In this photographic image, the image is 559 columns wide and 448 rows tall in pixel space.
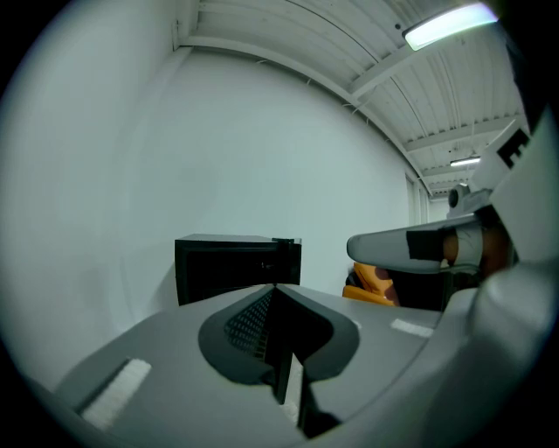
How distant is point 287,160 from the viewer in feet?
3.043

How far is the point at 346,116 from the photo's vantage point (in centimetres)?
128.3

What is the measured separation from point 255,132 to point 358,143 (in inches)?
50.81

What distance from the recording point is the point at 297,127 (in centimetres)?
97.3

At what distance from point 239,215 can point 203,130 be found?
0.612 m

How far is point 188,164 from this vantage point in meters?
0.654

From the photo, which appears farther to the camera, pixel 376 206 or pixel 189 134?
pixel 376 206

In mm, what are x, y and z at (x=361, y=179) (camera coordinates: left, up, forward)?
(-923, 479, 1299)

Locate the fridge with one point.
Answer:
(238, 268)

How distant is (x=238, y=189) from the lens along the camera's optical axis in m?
0.782

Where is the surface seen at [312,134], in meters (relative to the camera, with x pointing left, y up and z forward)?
(-0.301, 0.792, 1.035)

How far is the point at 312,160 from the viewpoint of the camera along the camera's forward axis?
1.021 meters

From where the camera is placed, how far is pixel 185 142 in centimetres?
63.8

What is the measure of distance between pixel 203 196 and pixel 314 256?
2.894ft

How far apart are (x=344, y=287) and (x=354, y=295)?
128 mm

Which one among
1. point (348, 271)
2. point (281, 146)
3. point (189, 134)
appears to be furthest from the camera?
point (348, 271)

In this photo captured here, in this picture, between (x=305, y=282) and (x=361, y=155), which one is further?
(x=361, y=155)

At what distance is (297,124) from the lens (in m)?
0.974
